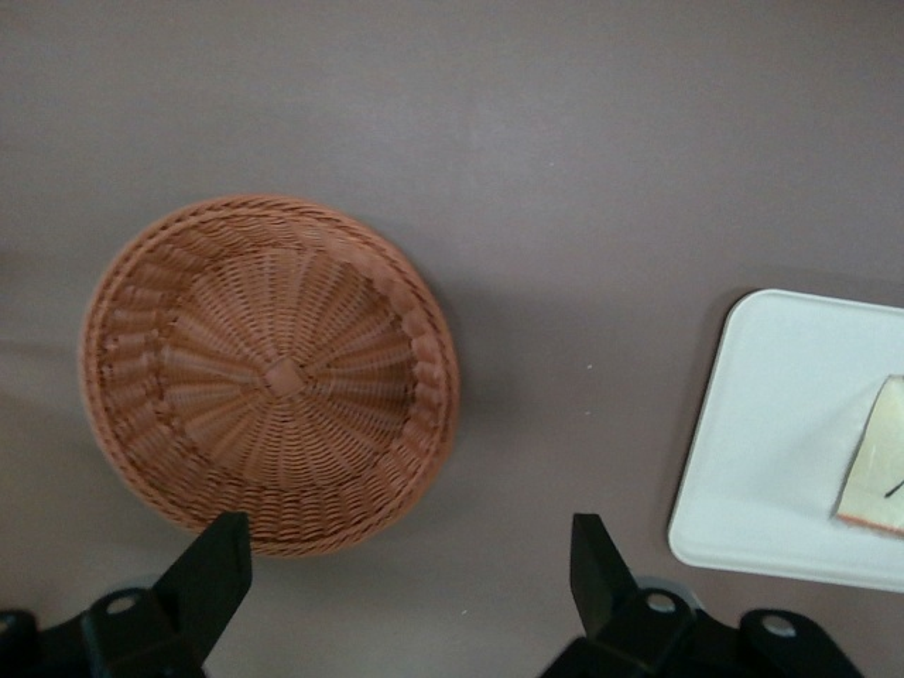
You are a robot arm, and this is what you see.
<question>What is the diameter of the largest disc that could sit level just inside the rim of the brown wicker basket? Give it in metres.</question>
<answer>0.274</answer>
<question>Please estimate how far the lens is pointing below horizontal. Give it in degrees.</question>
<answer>77</answer>
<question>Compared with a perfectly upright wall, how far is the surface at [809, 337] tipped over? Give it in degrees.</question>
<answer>90</answer>
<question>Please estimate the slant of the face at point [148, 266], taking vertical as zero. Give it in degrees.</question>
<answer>33</answer>
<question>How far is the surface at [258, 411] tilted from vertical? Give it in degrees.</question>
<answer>85</answer>
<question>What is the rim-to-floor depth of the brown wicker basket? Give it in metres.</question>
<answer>0.044</answer>
